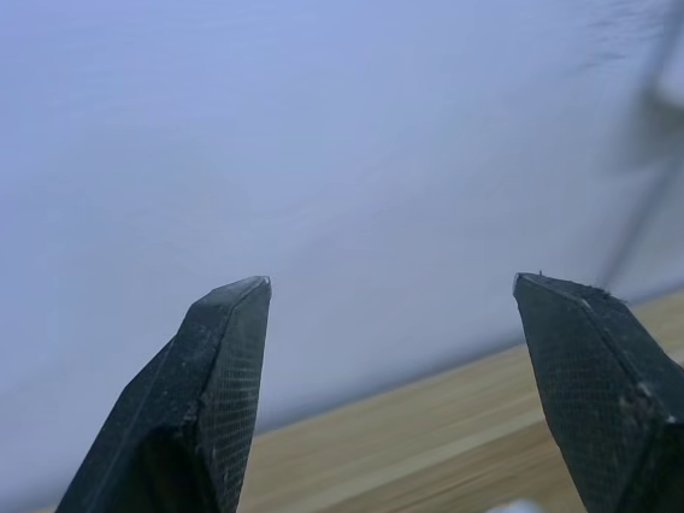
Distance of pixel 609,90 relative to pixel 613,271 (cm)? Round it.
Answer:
about 15 cm
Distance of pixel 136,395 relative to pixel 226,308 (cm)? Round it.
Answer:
about 2 cm
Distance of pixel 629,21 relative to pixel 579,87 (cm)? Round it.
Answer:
about 4 cm
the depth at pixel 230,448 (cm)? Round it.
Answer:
about 7 cm
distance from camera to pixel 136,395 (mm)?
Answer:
about 65 mm
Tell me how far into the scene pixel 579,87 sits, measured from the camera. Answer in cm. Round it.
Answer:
about 23 cm
